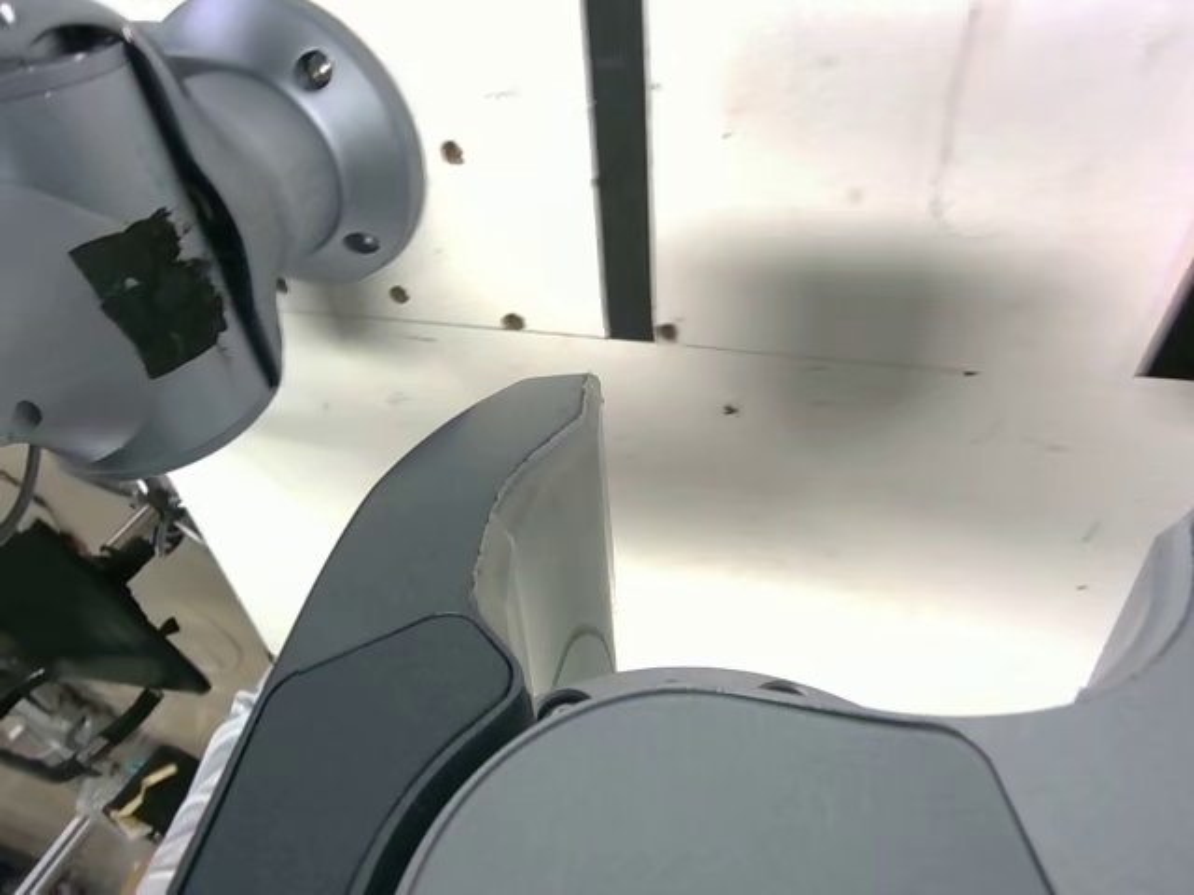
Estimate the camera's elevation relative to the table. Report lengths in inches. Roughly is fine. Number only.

10

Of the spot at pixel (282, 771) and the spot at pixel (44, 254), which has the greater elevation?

spot at pixel (282, 771)

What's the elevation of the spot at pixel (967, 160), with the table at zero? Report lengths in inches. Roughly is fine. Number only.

0

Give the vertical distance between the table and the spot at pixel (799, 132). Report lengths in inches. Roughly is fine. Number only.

0

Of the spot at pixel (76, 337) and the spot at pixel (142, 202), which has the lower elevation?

spot at pixel (142, 202)

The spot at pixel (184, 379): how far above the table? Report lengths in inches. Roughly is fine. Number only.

4

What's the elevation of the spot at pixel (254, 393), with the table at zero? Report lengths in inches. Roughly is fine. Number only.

4

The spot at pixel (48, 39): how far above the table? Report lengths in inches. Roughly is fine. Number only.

4

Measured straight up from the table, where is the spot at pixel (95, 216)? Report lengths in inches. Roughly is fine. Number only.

4

